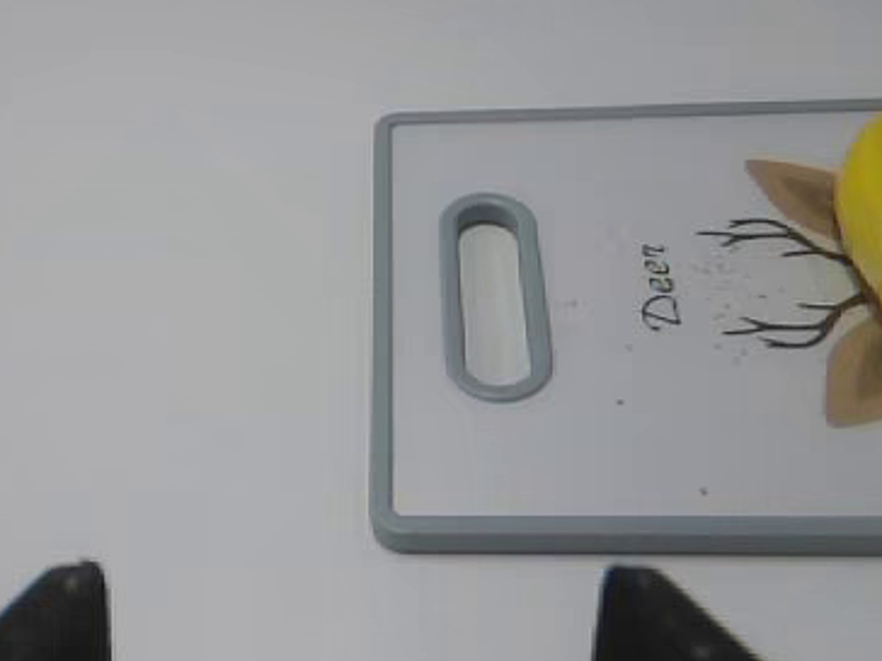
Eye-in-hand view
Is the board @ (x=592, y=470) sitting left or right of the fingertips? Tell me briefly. Should be right.
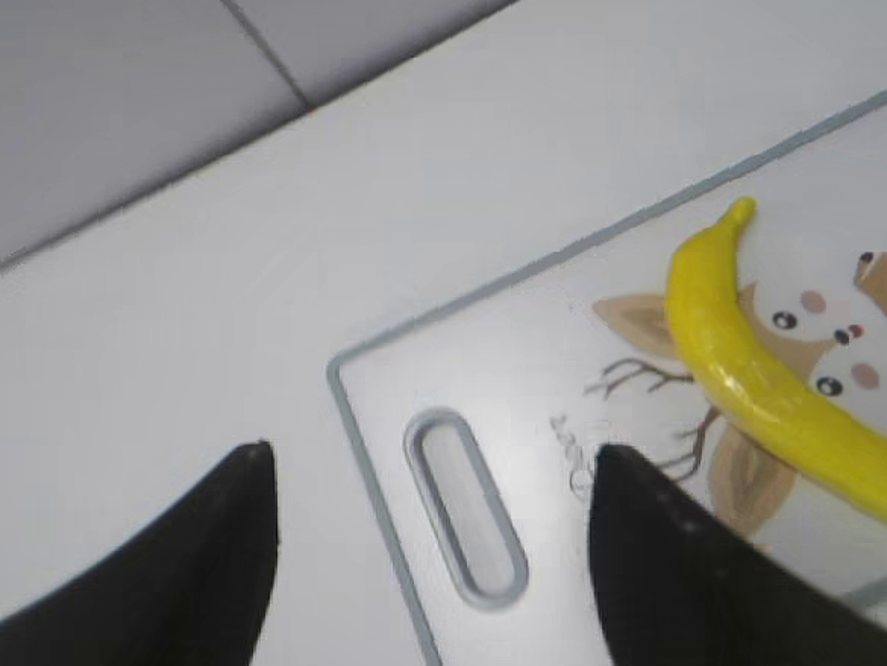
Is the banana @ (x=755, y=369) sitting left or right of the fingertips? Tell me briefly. Should be right.
